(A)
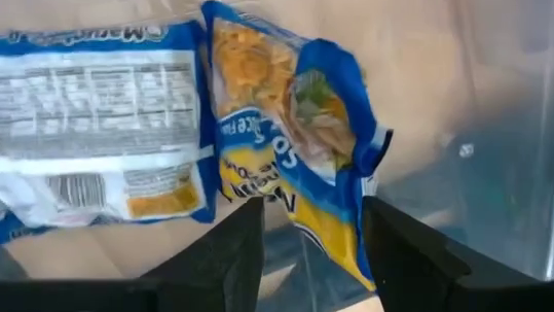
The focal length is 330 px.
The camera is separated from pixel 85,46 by 161 mm.
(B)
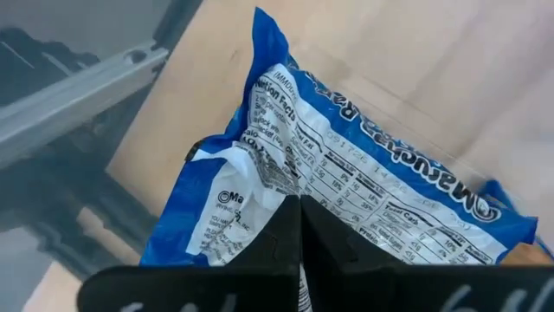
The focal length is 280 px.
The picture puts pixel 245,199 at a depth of 112 mm.
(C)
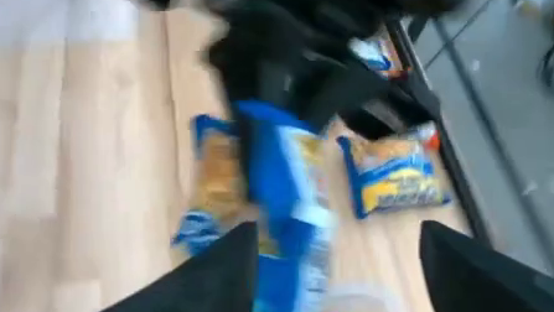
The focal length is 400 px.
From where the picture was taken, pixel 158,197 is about 494 mm away.
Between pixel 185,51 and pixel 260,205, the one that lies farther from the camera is pixel 185,51.
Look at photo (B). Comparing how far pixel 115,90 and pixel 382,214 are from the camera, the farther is pixel 115,90.
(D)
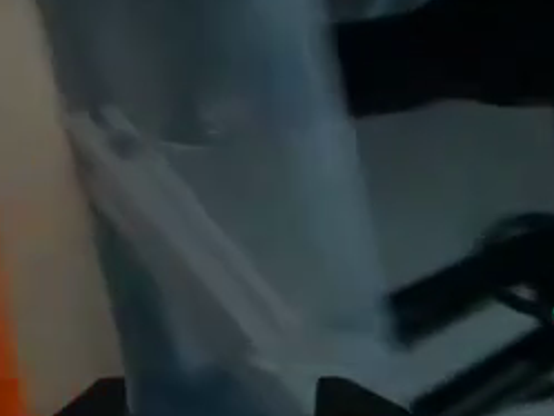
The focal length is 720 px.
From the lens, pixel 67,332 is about 248 mm away.
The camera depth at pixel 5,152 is 237 mm.
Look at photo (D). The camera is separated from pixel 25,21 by 243 mm.
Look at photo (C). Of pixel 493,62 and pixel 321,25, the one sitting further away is pixel 493,62.
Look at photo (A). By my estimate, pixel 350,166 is 112 mm from the camera.
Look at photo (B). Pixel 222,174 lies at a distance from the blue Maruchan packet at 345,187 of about 62 mm.
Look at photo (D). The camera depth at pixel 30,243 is 241 mm.
